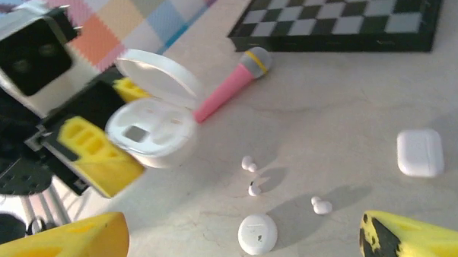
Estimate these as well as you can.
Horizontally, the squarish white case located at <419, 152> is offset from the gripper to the right.
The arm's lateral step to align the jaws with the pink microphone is 0.6in to the left.
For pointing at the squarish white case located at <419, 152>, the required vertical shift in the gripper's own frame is down.
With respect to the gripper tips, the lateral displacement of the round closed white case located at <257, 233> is 0.8in to the right.
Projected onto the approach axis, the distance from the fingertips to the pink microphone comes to 17.0in.
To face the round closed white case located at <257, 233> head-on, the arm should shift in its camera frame down.
